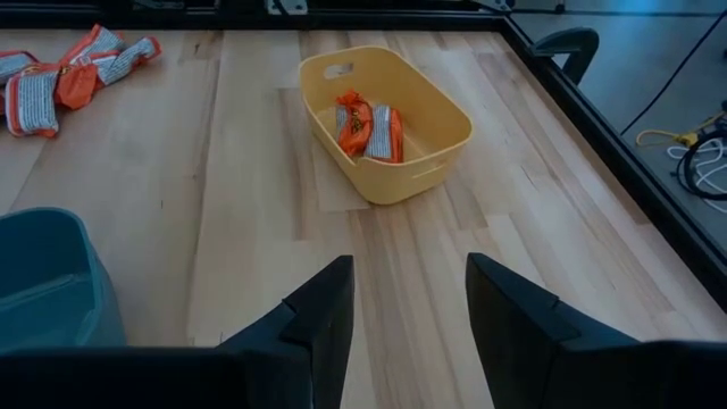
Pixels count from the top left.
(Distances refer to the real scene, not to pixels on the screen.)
Straight-line distance, the spot at (x=682, y=209) to the spot at (x=615, y=323): 136 millimetres.
Between the spot at (x=551, y=159) and the spot at (x=140, y=184), the one more in the foreground is the spot at (x=140, y=184).
A straight line from the spot at (x=140, y=184) to the spot at (x=292, y=82) would be 194 millimetres long.
The direct distance between the spot at (x=551, y=159) and the spot at (x=585, y=293) works out to 149 millimetres.
When the spot at (x=615, y=323) and the spot at (x=292, y=82) are compared by distance to the camera, the closer is the spot at (x=615, y=323).
Of the spot at (x=285, y=23) and the spot at (x=585, y=293), nearest the camera position is the spot at (x=585, y=293).
